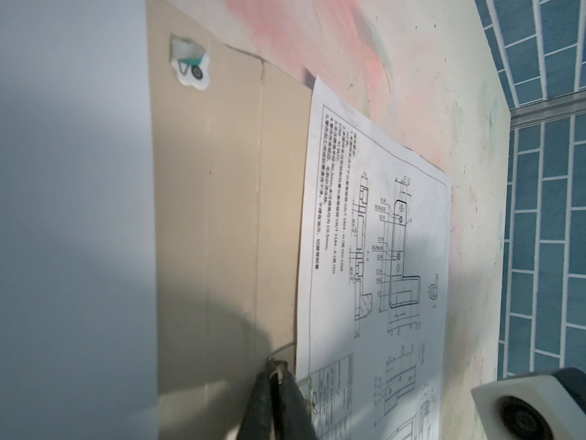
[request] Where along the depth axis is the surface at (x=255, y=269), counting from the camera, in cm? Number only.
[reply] 8.8
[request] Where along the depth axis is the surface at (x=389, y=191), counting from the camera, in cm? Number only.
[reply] 17.1
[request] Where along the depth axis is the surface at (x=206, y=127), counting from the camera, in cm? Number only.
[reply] 7.8
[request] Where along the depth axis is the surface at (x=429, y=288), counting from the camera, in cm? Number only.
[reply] 22.9
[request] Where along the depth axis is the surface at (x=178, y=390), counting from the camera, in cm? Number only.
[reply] 6.8
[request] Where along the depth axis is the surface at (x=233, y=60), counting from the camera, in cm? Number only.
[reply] 8.6
